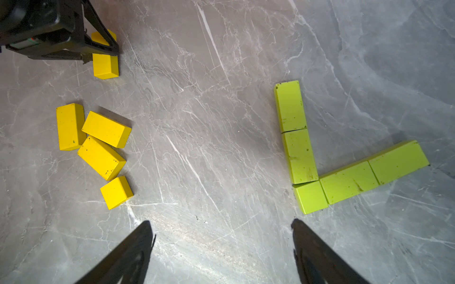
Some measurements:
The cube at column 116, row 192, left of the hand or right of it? Left.
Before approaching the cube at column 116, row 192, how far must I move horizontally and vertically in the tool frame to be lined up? 5.7 in to the left / 2.7 in down.
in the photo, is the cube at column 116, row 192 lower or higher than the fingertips Higher.
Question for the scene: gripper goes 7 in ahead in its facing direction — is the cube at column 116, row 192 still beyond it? No.
